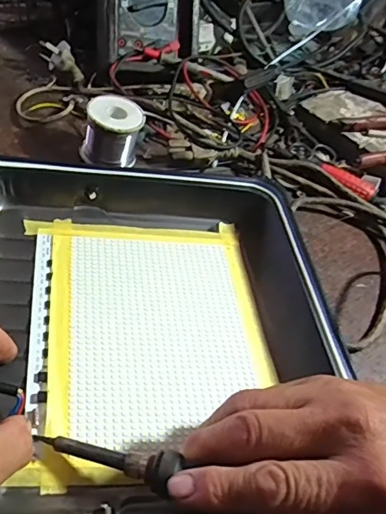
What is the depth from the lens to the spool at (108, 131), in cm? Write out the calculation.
Opposite edges: (112, 94), (112, 167)
Actual size across the line of sight ≈ 6.7 cm
Apparent size = 167 − 94 = 73 px
Focal length ≈ 470 px
Depth = focal length × actual size / apparent size = 470 × 6.7 / 73 = 43.1 cm
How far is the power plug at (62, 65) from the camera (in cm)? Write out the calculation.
Opposite edges: (41, 40), (83, 84)
Actual size across the line of sight ≈ 6.7 cm
Apparent size = √((83 − 41)² + (84 − 40)²) = 61 px
Depth = focal length × actual size / apparent size = 470 × 6.7 / 61 = 51.6 cm
